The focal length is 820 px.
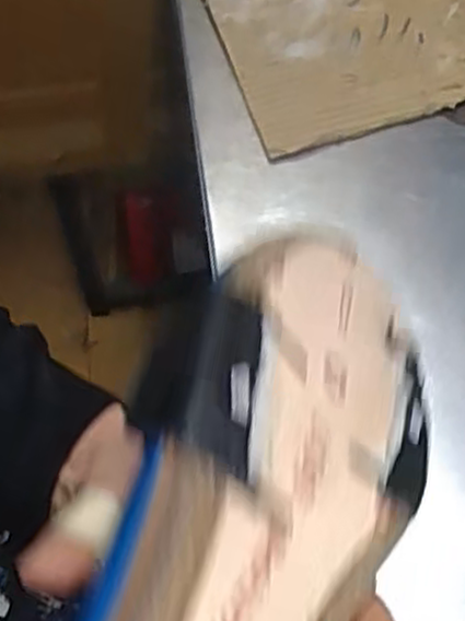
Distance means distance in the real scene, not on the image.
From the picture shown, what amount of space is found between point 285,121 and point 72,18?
320 mm

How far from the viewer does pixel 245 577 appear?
0.632ft

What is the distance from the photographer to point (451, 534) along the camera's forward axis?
0.410 m

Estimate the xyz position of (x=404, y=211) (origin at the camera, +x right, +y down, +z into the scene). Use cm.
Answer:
(10.2, -5.9, 49.5)

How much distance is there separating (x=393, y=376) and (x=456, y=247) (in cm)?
24.7

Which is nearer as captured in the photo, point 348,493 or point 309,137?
point 348,493

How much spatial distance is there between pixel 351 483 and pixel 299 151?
335mm

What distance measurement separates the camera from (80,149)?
3.057ft

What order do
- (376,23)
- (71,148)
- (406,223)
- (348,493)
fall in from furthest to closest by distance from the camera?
(71,148) > (376,23) > (406,223) > (348,493)

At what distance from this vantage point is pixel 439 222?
49.1cm

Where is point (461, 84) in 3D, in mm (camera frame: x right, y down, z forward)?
(146, -145, 534)

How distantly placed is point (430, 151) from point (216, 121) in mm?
137

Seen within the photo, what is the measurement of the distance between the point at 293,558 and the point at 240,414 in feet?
0.121

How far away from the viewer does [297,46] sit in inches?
21.67

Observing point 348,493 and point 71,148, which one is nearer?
point 348,493

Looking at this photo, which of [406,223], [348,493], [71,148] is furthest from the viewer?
[71,148]

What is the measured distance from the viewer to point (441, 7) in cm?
56.4

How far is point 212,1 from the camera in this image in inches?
22.44

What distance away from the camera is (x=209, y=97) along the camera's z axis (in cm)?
54.0

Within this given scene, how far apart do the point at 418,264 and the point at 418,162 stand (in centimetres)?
8.1

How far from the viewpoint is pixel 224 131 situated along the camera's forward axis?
52.9 centimetres

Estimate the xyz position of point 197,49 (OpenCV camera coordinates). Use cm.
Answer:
(-2.4, -17.7, 55.5)
